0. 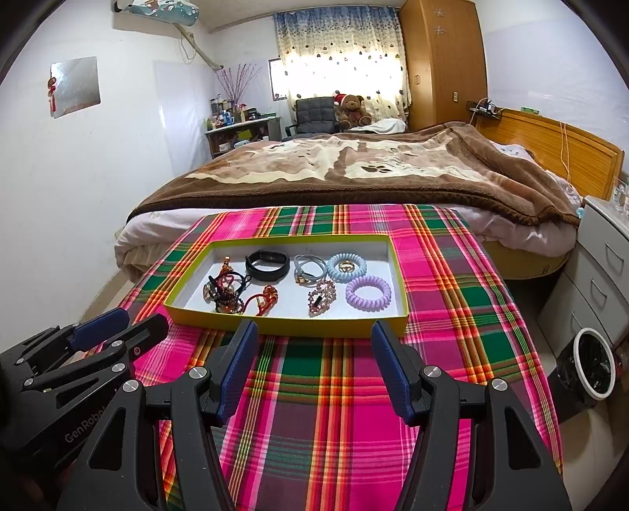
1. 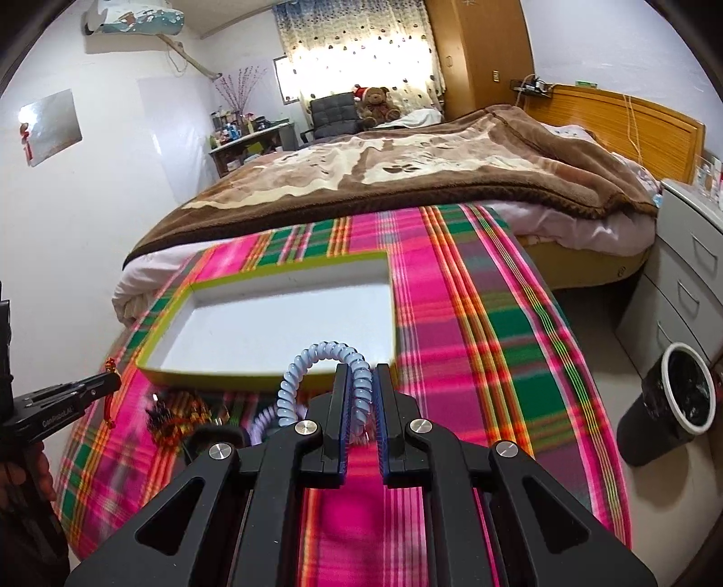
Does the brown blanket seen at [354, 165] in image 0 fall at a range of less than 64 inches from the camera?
yes

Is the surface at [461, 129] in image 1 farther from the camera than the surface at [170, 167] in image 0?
no

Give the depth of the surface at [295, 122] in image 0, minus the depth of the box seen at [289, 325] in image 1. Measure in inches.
82.5 inches

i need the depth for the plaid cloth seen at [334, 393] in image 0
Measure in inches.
approximately 7.5 inches

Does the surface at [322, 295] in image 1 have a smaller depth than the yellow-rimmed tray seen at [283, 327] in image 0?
no

